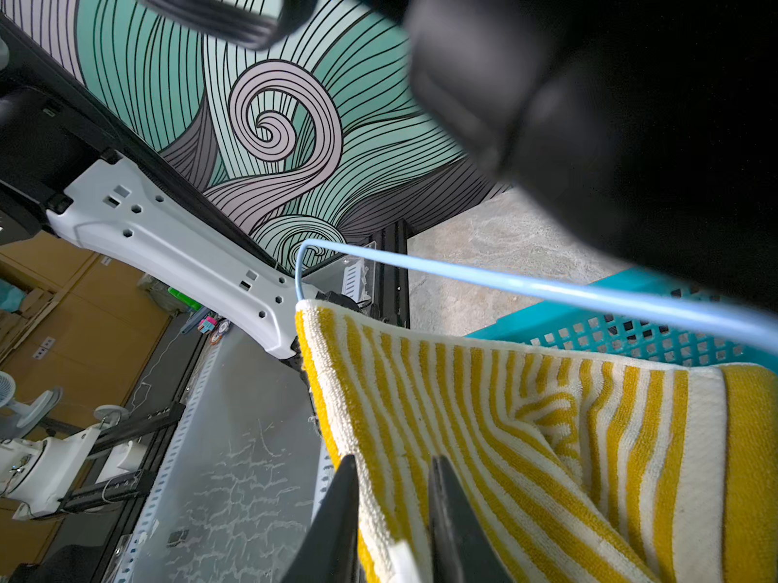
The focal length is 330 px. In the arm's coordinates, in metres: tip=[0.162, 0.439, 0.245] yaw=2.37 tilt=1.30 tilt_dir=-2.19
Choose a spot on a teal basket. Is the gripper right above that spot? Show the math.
Teal basket: at (547, 324)
Spot straight below the gripper: (390, 475)
Gap right in the image ≈ 0.060 m
Gap up in the image ≈ 0.127 m
Image right, in the arm's axes = (cos(yaw), sin(yaw)) = (cos(2.37), sin(2.37)) = (-0.717, 0.697)
Image up, in the arm's axes = (-sin(yaw), cos(yaw)) = (-0.697, -0.717)
Move = gap right × image right + gap up × image up = 0.060 × (-0.717, 0.697) + 0.127 × (-0.697, -0.717) = (-0.132, -0.049) m
Goal = tip + move = (0.162, 0.439) + (-0.132, -0.049) = (0.030, 0.390) m
Distance to move = √((-0.132)² + (-0.049)²) = 0.141 m
Lined up (within 0.02 m)? 0.141 ≥ 0.02, so no
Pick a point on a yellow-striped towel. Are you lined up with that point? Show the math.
Yellow-striped towel: at (618, 460)
Spot straight below the gripper: (390, 475)
Gap right in the image ≈ 0.071 m
Gap up in the image ≈ 0.044 m
Image right, in the arm's axes = (cos(yaw), sin(yaw)) = (cos(2.37), sin(2.37)) = (-0.717, 0.697)
Image up, in the arm's axes = (-sin(yaw), cos(yaw)) = (-0.697, -0.717)
Move = gap right × image right + gap up × image up = 0.071 × (-0.717, 0.697) + 0.044 × (-0.697, -0.717) = (-0.082, 0.018) m
Goal = tip + move = (0.162, 0.439) + (-0.082, 0.018) = (0.080, 0.457) m
Distance to move = √((-0.082)² + 0.018²) = 0.084 m
Lined up (within 0.02 m)? 0.084 ≥ 0.02, so no
